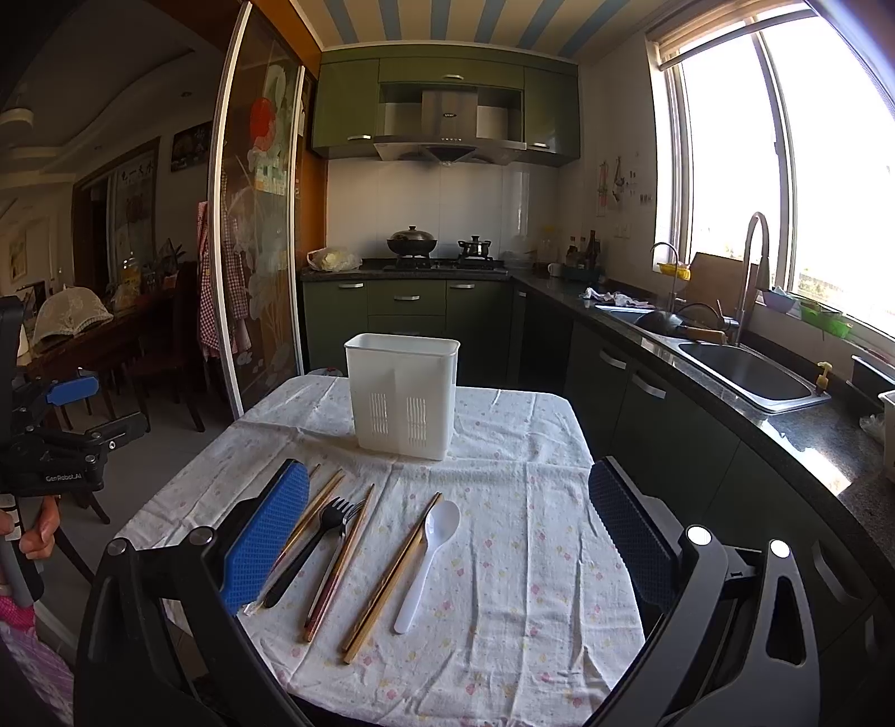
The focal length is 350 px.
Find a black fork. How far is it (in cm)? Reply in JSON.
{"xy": [314, 546], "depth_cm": 30.9}
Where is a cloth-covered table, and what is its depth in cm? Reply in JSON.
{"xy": [504, 560], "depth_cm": 30.8}
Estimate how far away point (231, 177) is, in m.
1.017
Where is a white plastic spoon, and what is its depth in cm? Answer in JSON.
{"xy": [428, 560], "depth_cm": 30.3}
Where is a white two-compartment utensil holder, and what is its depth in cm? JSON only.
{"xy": [401, 395], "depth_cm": 43.5}
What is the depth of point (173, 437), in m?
1.546
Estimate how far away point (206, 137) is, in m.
1.868
